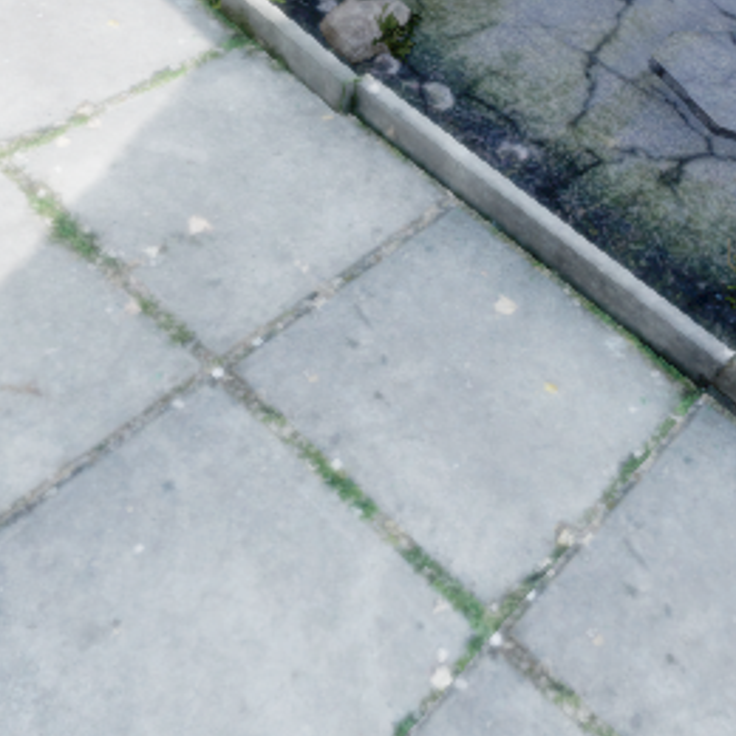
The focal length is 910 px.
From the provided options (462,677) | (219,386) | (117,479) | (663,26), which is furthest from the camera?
(663,26)

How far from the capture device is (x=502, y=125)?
3159mm

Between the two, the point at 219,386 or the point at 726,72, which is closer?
the point at 219,386

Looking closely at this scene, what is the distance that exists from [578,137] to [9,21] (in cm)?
201

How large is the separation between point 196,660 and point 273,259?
116cm

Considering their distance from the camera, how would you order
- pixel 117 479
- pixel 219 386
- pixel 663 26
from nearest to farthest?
pixel 117 479 < pixel 219 386 < pixel 663 26

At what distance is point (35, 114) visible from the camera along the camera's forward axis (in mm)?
2927

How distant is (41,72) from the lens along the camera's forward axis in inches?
119

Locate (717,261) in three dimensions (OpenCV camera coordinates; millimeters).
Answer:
(1178, -360, 2925)

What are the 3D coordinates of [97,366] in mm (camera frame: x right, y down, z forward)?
(-700, -12, 2467)

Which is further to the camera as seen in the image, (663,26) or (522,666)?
(663,26)

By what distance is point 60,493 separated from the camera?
227 cm

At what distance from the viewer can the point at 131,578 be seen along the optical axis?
2.18 meters

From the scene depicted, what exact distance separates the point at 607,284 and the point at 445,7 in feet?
4.91

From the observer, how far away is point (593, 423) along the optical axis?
99.8 inches

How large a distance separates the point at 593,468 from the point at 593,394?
24 cm

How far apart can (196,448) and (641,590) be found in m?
1.18

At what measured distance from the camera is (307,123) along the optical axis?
10.0 feet

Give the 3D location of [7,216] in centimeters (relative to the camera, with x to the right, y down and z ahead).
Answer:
(-103, -45, 270)

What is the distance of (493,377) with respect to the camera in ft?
8.47

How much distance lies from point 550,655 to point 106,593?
3.42ft

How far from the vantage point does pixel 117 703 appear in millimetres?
2035
